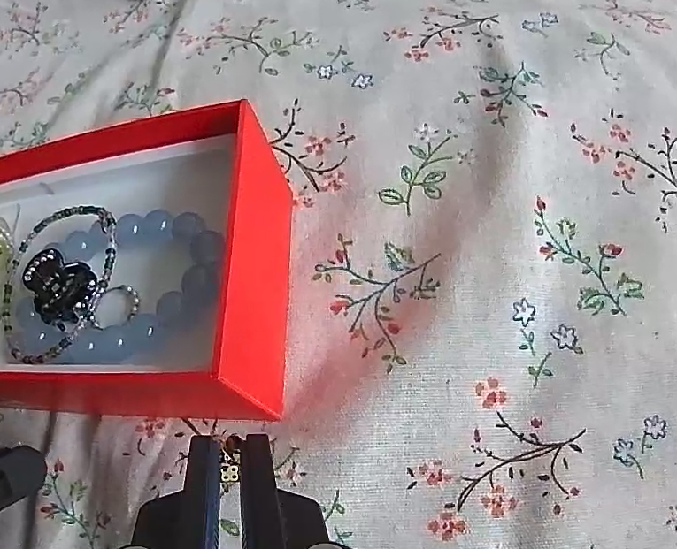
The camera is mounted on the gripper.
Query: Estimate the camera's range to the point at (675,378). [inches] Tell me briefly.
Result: Somewhere near 6.5 inches.
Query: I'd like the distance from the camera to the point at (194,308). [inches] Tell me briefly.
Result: The camera is 6.1 inches from the point at (194,308).
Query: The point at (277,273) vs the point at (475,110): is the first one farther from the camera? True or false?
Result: False
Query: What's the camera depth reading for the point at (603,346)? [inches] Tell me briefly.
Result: Roughly 6.9 inches.
